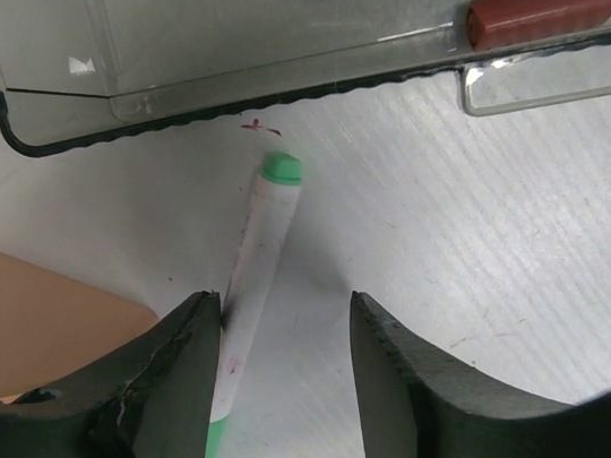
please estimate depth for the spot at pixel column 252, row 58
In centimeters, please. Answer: 13.8 cm.
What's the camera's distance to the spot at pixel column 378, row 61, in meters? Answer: 0.137 m.
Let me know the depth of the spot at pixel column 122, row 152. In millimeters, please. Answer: 149 mm.
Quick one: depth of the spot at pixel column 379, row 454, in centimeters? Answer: 10.1 cm.
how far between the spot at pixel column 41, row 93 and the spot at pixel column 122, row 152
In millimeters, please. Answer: 29 mm.
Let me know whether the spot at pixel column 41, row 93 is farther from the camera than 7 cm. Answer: Yes.
